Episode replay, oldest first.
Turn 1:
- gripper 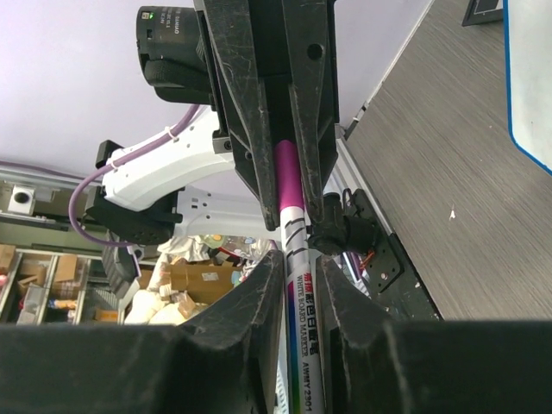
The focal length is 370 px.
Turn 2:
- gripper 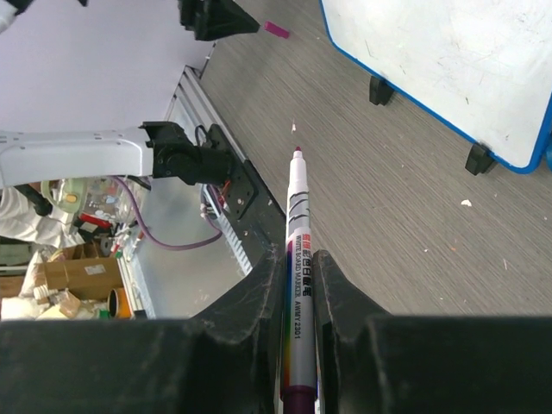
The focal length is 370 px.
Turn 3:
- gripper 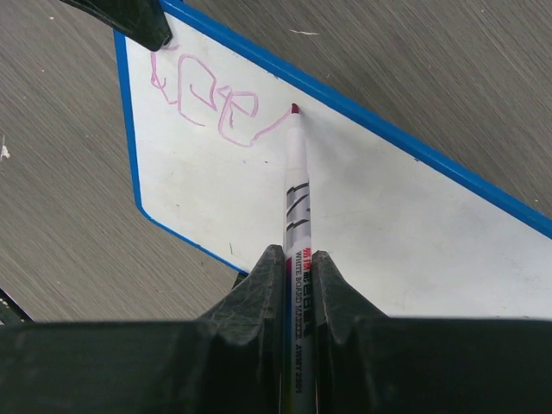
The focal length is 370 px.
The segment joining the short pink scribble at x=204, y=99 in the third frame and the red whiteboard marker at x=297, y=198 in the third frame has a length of 8.4 cm.
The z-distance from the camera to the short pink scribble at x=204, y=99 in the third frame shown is 18.9 cm.
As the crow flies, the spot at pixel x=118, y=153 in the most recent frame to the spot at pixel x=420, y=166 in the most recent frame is 28.5 cm.
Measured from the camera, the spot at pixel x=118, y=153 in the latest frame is 35.1 cm away.
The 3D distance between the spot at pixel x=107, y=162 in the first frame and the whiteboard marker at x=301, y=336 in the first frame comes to 40.9 cm.
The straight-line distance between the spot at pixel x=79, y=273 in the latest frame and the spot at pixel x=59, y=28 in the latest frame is 22.3 cm.
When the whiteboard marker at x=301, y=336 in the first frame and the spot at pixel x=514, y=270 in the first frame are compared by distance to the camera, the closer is the whiteboard marker at x=301, y=336 in the first frame.
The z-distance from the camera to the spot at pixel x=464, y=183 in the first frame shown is 49.7 cm.
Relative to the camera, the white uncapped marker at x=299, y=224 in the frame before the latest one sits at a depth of 14.9 cm.
